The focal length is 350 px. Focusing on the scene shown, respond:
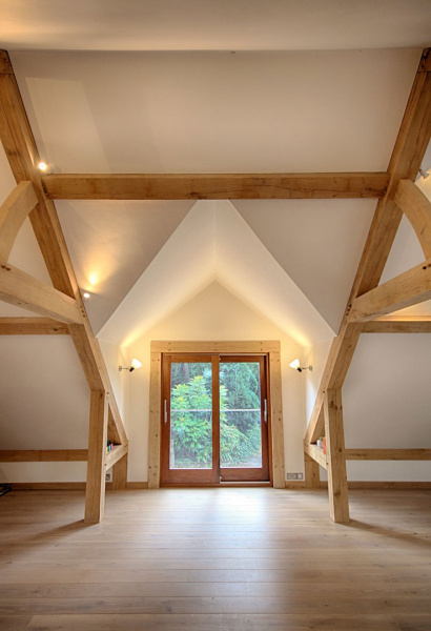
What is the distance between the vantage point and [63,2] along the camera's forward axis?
129 cm

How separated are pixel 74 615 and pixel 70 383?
2.13 meters

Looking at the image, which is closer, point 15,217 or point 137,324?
point 15,217

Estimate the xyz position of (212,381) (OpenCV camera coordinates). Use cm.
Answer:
(-4, 90, 474)

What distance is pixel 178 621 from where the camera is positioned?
6.39 feet

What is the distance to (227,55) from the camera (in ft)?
6.17

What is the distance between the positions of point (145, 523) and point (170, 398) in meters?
1.66

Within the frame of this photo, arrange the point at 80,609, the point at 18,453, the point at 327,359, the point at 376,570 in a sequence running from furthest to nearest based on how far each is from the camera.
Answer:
the point at 18,453, the point at 327,359, the point at 376,570, the point at 80,609

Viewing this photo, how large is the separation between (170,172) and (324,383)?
252 cm

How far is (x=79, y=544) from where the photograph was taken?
2900 mm

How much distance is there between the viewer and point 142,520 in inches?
134

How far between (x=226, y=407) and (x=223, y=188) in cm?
315

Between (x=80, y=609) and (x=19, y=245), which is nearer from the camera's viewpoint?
(x=80, y=609)

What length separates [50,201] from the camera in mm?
2475

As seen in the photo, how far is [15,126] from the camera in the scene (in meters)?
2.12

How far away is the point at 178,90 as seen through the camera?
203 cm

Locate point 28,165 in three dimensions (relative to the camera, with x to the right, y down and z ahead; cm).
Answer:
(-123, -98, 228)

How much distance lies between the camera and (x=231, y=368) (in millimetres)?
4816

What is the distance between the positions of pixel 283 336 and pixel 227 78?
334 cm

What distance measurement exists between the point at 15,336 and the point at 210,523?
2.59 metres

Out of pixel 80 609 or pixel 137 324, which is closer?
pixel 80 609

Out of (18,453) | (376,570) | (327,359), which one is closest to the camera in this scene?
(376,570)

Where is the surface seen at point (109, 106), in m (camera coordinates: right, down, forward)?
(-0.64, -1.26, 2.09)
